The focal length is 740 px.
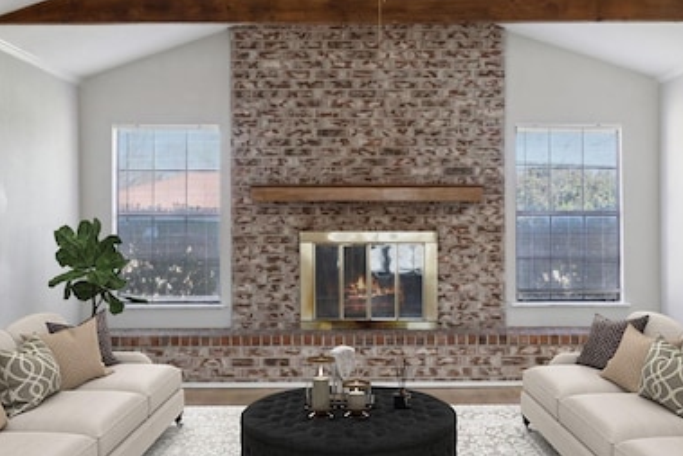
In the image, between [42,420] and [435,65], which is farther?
[435,65]

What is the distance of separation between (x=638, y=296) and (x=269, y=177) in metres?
3.75

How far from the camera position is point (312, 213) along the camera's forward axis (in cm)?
703

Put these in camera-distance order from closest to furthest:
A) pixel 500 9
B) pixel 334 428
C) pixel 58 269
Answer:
pixel 334 428, pixel 500 9, pixel 58 269

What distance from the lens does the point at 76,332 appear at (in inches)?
181

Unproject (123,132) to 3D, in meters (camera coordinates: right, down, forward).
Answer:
(-2.13, -0.93, 7.37)

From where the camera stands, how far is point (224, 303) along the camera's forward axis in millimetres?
7180

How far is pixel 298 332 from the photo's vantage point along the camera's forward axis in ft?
21.7

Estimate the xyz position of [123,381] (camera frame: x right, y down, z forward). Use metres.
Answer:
(-1.31, 0.93, 4.53)

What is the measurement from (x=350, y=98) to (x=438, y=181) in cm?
115

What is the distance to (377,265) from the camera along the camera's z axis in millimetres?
7050

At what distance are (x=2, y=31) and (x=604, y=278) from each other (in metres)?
5.66

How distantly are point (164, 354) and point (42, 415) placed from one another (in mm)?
2817

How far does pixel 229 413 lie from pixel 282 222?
6.84 ft

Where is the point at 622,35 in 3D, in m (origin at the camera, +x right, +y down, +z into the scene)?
(2.39, -1.63, 6.22)

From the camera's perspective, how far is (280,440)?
345 cm

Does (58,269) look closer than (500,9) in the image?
No

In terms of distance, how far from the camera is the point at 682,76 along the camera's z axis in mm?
6585

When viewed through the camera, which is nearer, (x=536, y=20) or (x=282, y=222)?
(x=536, y=20)

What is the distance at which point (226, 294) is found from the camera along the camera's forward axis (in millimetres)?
7192

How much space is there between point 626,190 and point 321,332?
10.8ft

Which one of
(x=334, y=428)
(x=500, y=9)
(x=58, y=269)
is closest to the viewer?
(x=334, y=428)

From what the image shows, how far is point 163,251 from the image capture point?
288 inches
